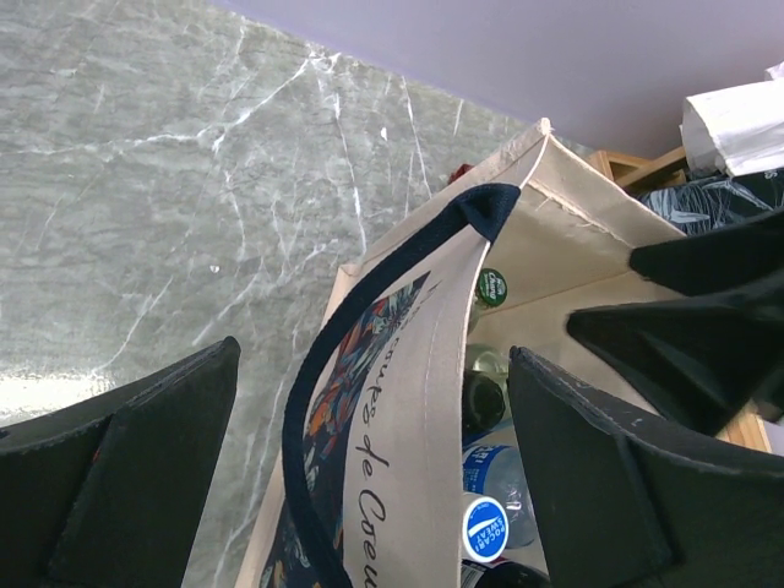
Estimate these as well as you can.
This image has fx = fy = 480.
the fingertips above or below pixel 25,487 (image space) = Above
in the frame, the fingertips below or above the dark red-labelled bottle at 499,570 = Above
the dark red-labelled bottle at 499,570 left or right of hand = Right
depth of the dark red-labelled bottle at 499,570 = 27 cm
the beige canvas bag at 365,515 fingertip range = 12 cm
